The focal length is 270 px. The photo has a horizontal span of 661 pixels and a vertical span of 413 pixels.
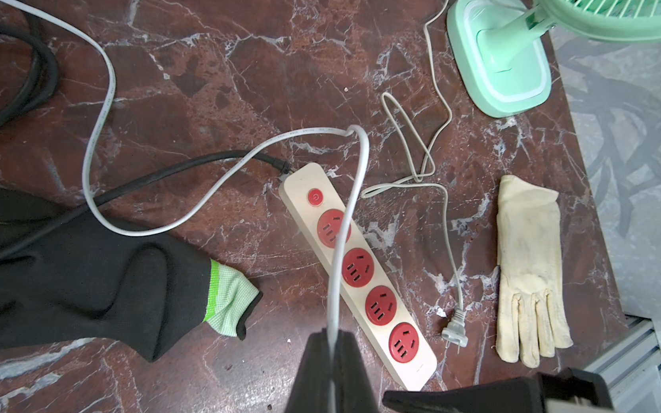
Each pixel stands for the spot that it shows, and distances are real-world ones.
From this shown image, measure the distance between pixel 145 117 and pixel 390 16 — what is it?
33.4cm

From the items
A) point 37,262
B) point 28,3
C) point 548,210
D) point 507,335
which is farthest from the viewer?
point 548,210

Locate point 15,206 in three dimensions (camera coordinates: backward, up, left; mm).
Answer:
(-202, 0, 238)

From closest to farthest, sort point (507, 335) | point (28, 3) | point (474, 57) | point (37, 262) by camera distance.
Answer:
point (37, 262) → point (28, 3) → point (507, 335) → point (474, 57)

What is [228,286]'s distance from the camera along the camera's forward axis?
246mm

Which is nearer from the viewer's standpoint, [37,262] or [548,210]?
[37,262]

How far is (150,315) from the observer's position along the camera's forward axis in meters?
0.220

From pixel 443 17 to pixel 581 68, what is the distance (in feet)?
1.164

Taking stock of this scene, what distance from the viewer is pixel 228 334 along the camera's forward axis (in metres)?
0.245

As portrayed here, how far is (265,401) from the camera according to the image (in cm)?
25.9

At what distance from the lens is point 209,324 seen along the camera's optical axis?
0.817 feet

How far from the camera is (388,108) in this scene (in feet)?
1.146

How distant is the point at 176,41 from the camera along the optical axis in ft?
0.867

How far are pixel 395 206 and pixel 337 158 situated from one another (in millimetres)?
93

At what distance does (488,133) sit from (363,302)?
1.056 feet

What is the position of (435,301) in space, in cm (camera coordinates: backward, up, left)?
(-34.0, -11.2, -13.2)

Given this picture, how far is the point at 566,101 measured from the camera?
498 millimetres

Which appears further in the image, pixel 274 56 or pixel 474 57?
pixel 474 57

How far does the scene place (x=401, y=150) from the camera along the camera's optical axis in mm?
349

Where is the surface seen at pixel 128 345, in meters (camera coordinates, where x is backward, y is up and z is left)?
(-0.218, -0.103, 0.161)

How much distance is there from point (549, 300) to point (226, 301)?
1.471 ft

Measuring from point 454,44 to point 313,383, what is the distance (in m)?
0.468

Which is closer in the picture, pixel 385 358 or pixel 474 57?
pixel 385 358
